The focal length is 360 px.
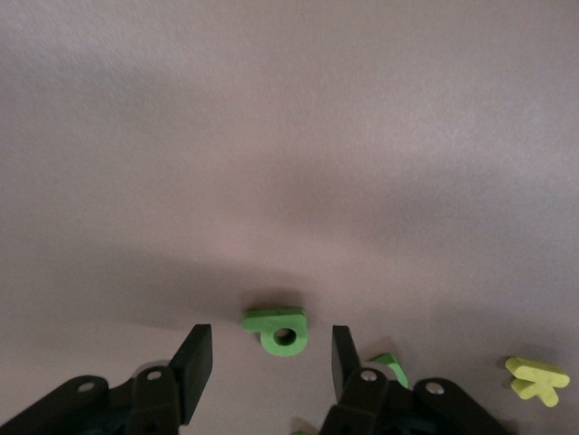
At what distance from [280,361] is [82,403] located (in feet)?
0.362

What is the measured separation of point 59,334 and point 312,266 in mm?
135

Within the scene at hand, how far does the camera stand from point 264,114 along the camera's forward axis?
0.158 meters

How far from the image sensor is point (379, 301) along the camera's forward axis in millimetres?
185

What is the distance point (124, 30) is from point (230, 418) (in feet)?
0.665

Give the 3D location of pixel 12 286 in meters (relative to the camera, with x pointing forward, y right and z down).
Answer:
(0.174, -0.136, 0.034)

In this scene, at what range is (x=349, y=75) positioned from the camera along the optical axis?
0.511 feet

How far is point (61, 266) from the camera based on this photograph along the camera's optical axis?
172 mm

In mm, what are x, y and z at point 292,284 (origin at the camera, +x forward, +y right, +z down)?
(180, 1, 34)

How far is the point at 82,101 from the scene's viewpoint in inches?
6.05

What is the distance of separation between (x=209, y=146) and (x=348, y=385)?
113mm

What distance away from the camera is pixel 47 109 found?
15.4 centimetres

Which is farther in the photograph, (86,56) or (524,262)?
(524,262)

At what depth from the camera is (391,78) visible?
157 millimetres

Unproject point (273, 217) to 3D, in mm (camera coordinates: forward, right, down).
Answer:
(171, -8, 0)

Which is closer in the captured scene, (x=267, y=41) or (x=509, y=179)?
(x=267, y=41)

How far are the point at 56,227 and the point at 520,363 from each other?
0.252 m

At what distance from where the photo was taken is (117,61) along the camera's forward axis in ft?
0.494

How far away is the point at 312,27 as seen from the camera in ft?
0.493

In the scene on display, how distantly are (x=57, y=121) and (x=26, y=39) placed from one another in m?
0.033

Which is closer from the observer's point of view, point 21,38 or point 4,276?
point 21,38
